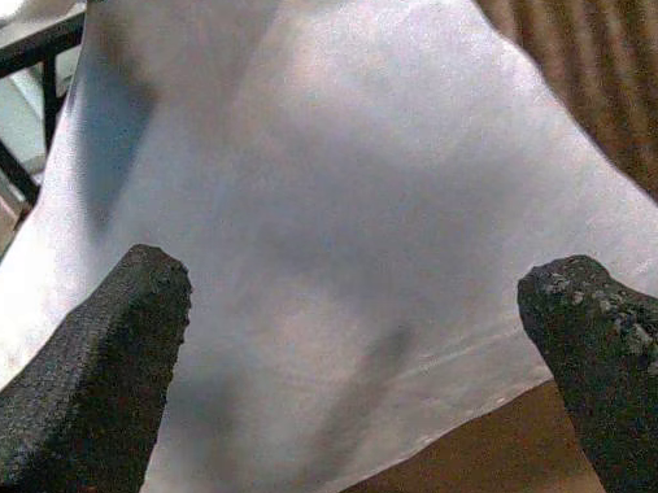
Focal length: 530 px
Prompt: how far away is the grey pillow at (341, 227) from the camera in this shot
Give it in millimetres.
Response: 195 millimetres or so.

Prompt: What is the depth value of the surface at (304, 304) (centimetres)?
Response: Maybe 21.3 centimetres.

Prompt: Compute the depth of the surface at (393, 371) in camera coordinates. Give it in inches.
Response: I'd say 9.4 inches.

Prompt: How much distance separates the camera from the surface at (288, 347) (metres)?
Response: Its depth is about 0.223 metres.

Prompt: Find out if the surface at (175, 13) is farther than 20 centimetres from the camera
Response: No

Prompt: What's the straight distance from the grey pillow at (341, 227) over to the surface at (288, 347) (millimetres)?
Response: About 61 millimetres.

